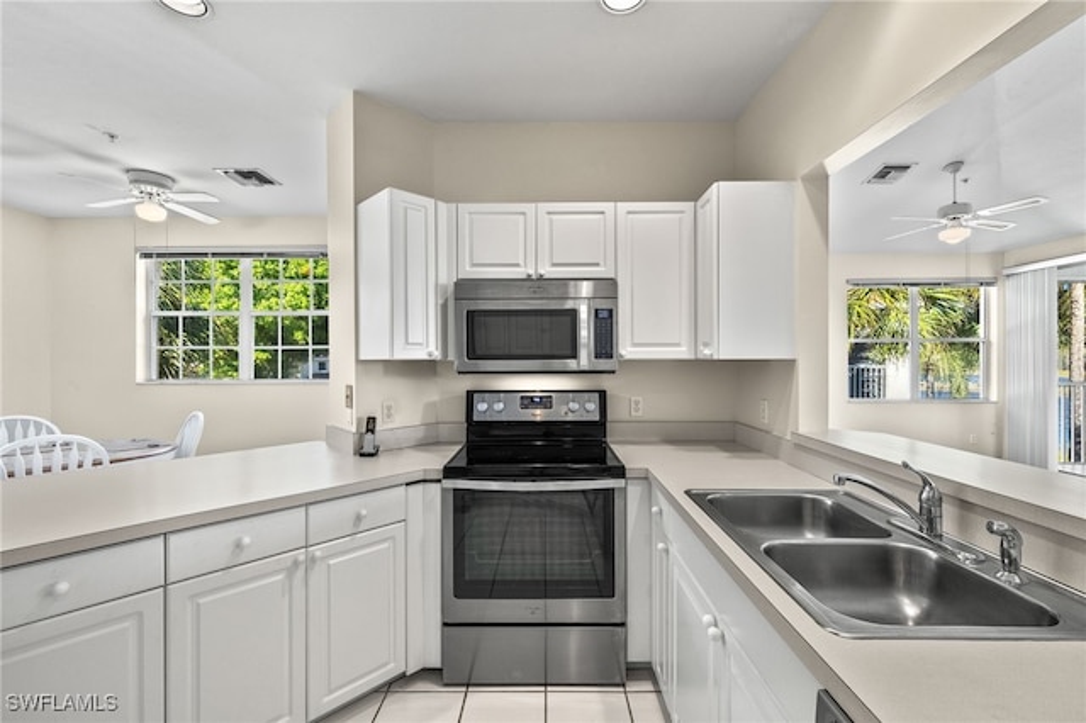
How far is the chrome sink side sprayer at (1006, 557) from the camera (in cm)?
100.6
